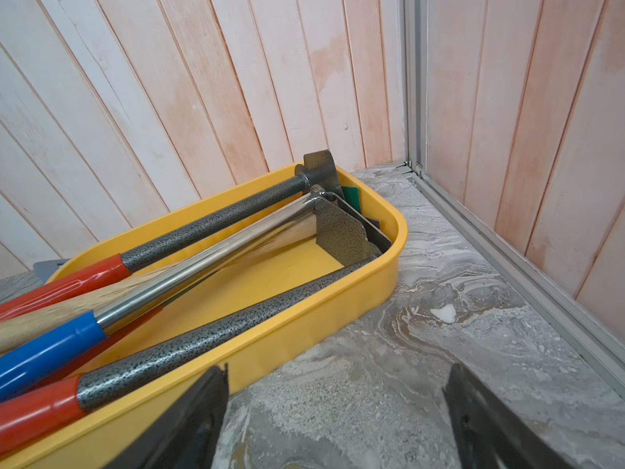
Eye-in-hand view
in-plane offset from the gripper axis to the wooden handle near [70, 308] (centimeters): 22 left, then 6 down
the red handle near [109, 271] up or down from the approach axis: down
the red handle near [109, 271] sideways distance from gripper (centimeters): 23 left
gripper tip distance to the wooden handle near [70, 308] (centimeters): 25
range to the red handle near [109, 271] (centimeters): 26
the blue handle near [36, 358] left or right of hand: left
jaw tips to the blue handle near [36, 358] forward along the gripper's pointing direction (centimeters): 6
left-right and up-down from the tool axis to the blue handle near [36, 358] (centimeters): 21 left, then 7 down
